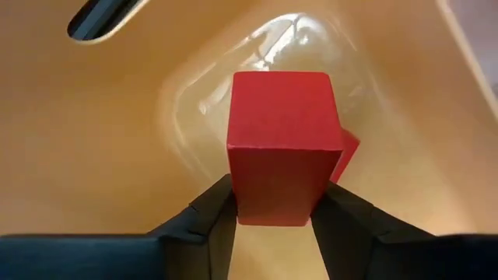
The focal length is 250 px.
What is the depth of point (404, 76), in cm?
16.7
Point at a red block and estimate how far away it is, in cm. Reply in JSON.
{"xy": [280, 148], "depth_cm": 6.5}
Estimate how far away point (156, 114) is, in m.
0.18
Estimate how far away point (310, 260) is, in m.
0.21
